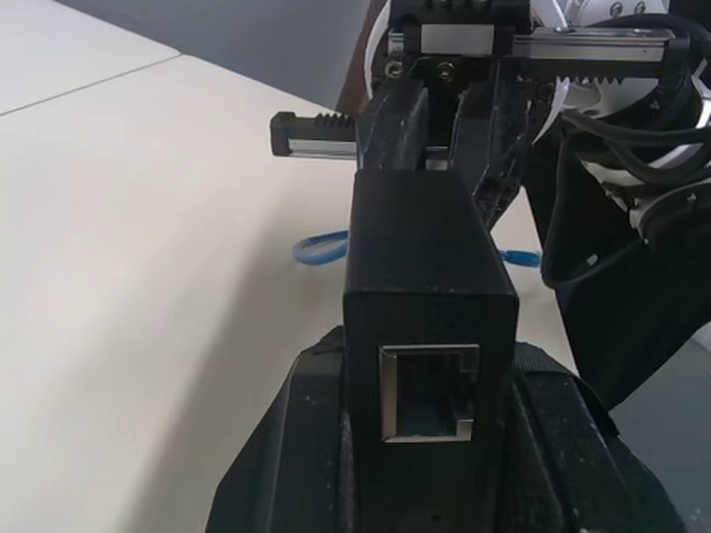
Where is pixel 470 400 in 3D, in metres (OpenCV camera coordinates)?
(0.014, 0.016, 0.072)

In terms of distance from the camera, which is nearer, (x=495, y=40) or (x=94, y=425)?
(x=495, y=40)

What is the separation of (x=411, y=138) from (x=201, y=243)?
20.5cm

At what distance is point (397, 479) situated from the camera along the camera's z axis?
0.248 ft

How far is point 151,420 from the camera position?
0.688 feet

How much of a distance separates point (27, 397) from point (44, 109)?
25.7cm

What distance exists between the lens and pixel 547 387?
0.073 metres

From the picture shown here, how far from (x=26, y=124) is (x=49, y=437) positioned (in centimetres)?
24.6

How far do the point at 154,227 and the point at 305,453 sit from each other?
277mm

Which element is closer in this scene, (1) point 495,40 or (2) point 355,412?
(2) point 355,412

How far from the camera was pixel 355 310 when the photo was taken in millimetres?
70

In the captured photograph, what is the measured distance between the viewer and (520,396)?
72 mm

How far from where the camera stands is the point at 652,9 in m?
0.285

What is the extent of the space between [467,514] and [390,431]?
1.6 cm

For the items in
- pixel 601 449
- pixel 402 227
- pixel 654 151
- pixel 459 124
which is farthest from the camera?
pixel 654 151

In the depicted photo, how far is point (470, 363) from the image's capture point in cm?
7.0

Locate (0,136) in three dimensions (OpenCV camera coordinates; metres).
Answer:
(-0.202, -0.074, 0.344)

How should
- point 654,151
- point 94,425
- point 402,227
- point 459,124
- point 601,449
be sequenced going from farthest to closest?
point 654,151 → point 94,425 → point 459,124 → point 402,227 → point 601,449

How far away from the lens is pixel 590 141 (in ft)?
1.023

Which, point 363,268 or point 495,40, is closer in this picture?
point 363,268

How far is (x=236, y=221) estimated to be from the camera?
35.1 centimetres

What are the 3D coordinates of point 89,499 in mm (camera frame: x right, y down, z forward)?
(-81, 71, 177)
